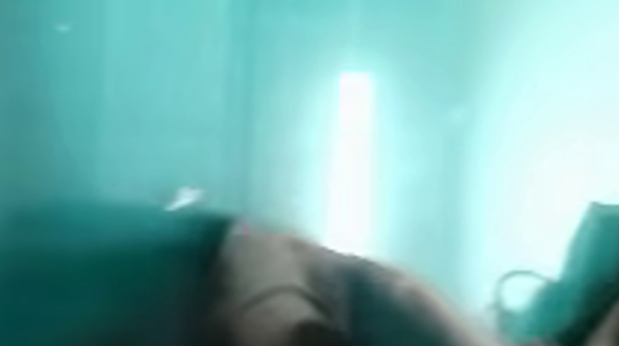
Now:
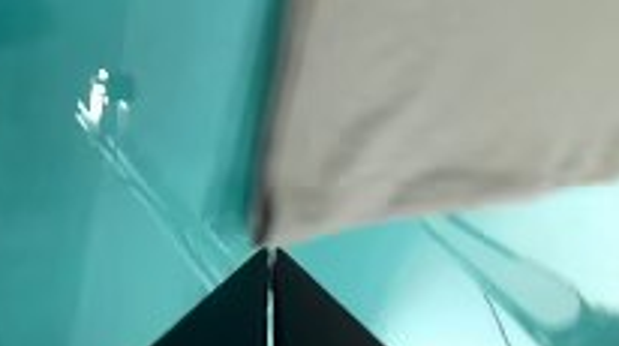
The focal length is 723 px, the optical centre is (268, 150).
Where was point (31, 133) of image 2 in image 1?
out of view
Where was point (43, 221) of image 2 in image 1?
out of view
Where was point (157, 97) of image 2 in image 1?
out of view
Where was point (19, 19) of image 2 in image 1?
out of view
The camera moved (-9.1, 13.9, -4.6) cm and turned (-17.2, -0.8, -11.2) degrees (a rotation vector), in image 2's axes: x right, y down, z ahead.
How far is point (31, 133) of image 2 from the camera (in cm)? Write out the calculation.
Same point in image 1: out of view, so can't triangulate
Depth ≈ 22.1 cm
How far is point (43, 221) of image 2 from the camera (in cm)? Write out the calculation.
Same point in image 1: out of view, so can't triangulate
Depth ≈ 23.8 cm
